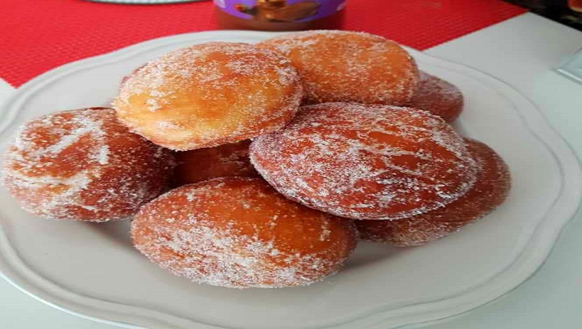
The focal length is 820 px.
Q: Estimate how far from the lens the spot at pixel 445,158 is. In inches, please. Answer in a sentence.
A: Along the camera's viewing axis, the spot at pixel 445,158 is 13.5 in out.
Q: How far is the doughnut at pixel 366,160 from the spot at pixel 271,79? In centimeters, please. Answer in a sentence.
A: As the crow flies, the doughnut at pixel 366,160 to the spot at pixel 271,79 is 5.6 cm.
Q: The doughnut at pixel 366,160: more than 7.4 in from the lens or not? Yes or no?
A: Yes
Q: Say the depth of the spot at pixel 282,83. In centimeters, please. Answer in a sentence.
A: The spot at pixel 282,83 sits 35.4 cm from the camera.
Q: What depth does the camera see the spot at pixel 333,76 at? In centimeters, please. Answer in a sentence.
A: The camera sees the spot at pixel 333,76 at a depth of 38.9 cm.
